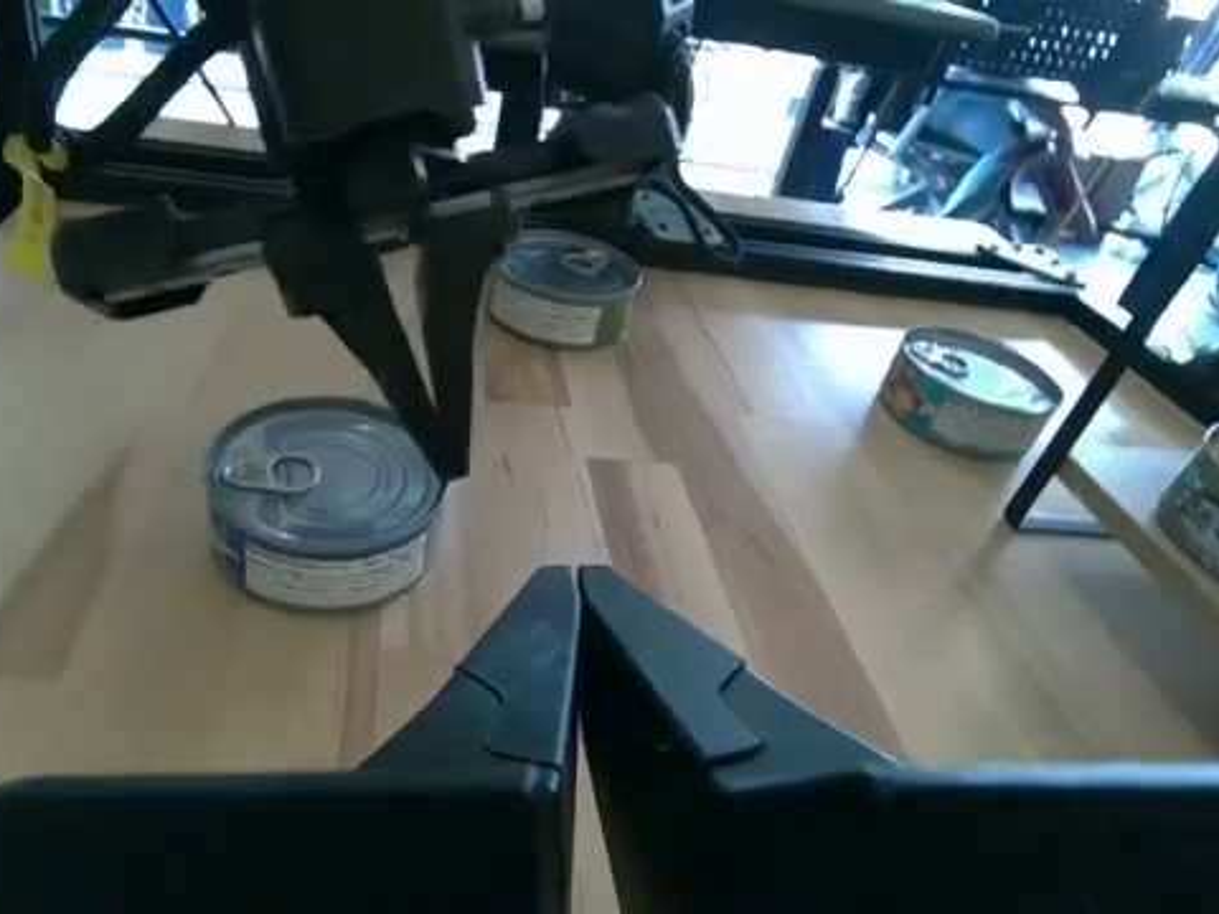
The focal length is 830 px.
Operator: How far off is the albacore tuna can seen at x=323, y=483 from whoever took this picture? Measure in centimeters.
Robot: 27.9cm.
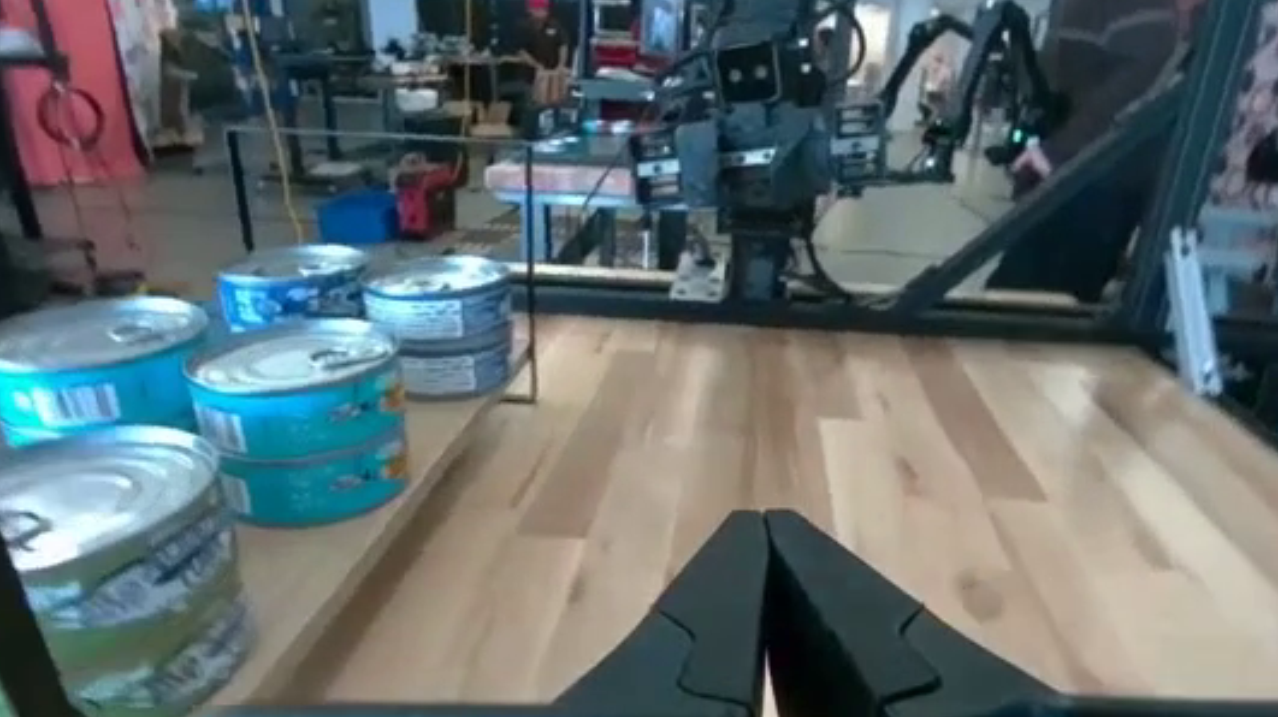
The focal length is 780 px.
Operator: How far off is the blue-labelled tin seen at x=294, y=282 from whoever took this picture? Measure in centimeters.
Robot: 44.7cm.
